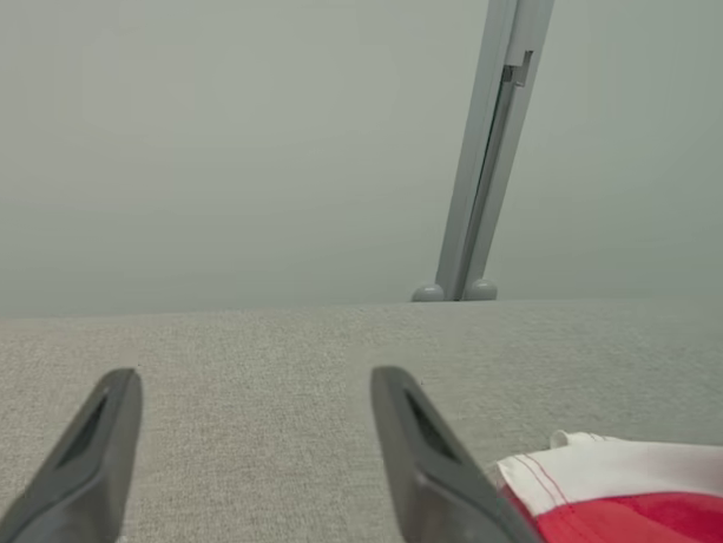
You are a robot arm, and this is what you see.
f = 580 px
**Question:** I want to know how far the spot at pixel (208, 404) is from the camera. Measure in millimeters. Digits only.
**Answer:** 272

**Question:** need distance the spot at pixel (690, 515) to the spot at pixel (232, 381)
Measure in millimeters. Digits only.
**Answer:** 205

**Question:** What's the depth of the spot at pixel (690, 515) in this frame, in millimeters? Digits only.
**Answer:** 223

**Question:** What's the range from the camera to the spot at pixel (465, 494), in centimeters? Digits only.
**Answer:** 7.6

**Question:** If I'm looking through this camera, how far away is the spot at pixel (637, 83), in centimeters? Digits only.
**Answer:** 70.2

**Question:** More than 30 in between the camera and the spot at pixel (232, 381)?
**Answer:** No

